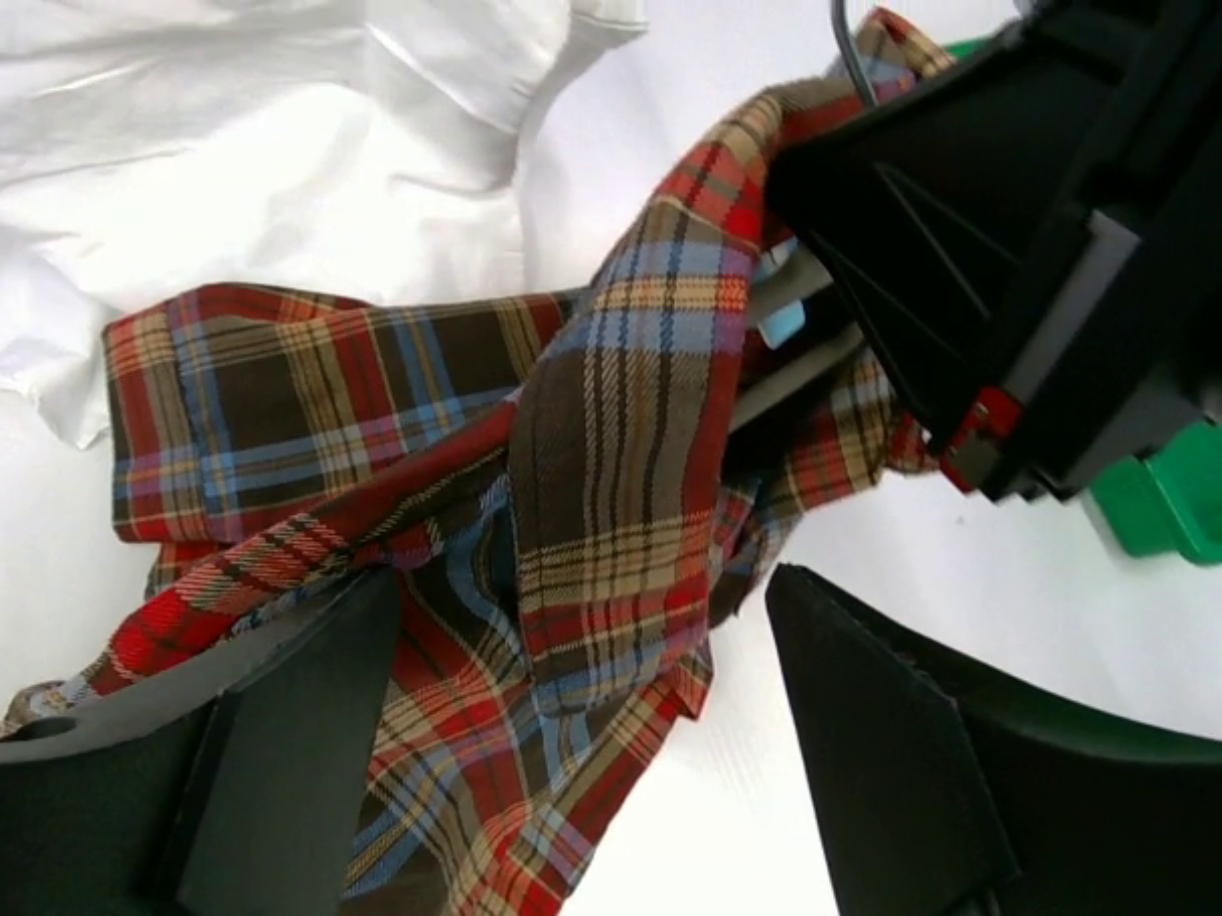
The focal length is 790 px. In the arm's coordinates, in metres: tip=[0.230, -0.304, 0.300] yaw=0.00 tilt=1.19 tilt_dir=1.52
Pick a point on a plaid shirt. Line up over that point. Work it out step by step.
Plaid shirt: at (516, 453)
Where the gripper would land: (581, 599)
Offset right in the picture ~ -0.015 m
Offset up in the picture ~ 0.023 m
Picture right, in the arm's axes = (cos(yaw), sin(yaw)) = (cos(0.00), sin(0.00)) = (1.000, 0.000)
Picture up, in the arm's axes = (-sin(yaw), cos(yaw)) = (0.000, 1.000)
Move = offset right * picture right + offset up * picture up = -0.015 * (1.000, 0.000) + 0.023 * (0.000, 1.000) = (-0.015, 0.023) m
Goal = tip + move = (0.230, -0.304) + (-0.015, 0.023) = (0.215, -0.281) m
Distance to move = sqrt((-0.015)**2 + 0.023**2) = 0.027 m
Lined up before moving (within 0.02 m)? 0.027 >= 0.02, so no
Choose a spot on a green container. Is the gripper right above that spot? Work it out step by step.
Green container: at (1172, 502)
Where the gripper would land: (581, 599)
Offset right in the picture ~ 0.367 m
Offset up in the picture ~ 0.108 m
Picture right, in the arm's axes = (cos(yaw), sin(yaw)) = (cos(0.00), sin(0.00)) = (1.000, 0.000)
Picture up, in the arm's axes = (-sin(yaw), cos(yaw)) = (0.000, 1.000)
Move = offset right * picture right + offset up * picture up = 0.367 * (1.000, 0.000) + 0.108 * (0.000, 1.000) = (0.367, 0.108) m
Goal = tip + move = (0.230, -0.304) + (0.367, 0.108) = (0.597, -0.196) m
Distance to move = sqrt(0.367**2 + 0.108**2) = 0.383 m
Lined up (within 0.02 m)? 0.383 >= 0.02, so no
